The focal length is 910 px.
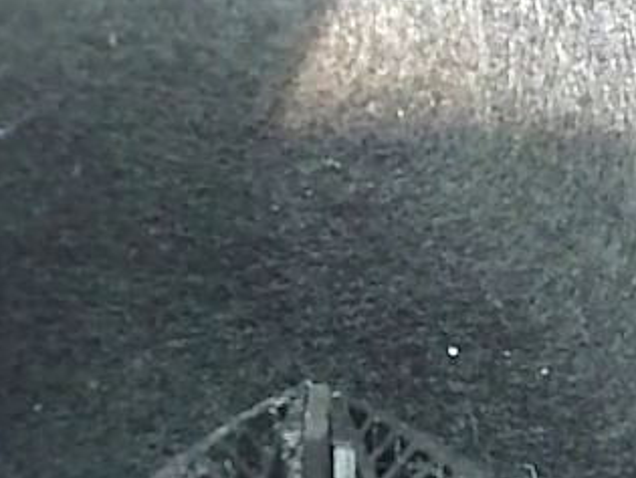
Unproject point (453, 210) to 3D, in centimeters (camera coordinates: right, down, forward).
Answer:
(1.8, -0.4, 12.3)

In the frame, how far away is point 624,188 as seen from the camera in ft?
0.42

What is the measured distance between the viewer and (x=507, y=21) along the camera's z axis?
0.411 feet

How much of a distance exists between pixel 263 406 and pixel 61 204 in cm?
3.6

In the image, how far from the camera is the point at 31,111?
0.12m

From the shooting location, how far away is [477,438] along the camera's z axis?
0.12 meters

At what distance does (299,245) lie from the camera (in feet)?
0.39

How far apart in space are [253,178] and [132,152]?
0.01m

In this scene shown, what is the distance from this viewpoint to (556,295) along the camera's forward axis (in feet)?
0.41

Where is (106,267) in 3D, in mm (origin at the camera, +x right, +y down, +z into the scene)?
(-26, 4, 117)

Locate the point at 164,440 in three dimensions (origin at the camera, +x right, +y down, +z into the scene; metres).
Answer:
(-0.019, 0.025, 0.116)

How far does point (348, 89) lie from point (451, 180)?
0.02 m

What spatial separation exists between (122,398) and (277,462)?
22 millimetres

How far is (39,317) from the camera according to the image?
0.12 m

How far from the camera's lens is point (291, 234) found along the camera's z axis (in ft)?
0.39

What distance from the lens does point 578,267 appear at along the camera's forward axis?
0.413ft

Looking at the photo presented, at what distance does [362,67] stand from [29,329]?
0.05 metres

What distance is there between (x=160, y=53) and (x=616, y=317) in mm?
71
